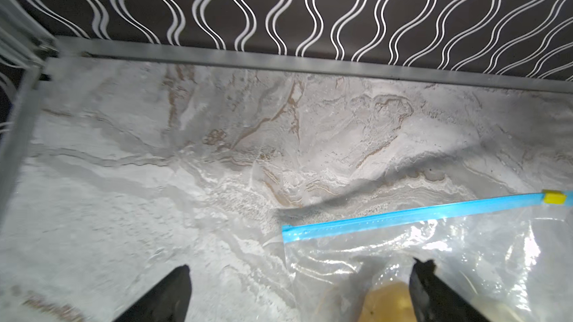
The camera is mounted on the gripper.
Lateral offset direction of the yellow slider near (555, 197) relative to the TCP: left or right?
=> Looks like right.
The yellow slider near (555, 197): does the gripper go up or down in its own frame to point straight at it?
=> It's down in the gripper's frame.
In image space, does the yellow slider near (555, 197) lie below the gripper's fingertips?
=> No.
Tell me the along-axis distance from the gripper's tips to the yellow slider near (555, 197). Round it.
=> Estimated 10 centimetres.
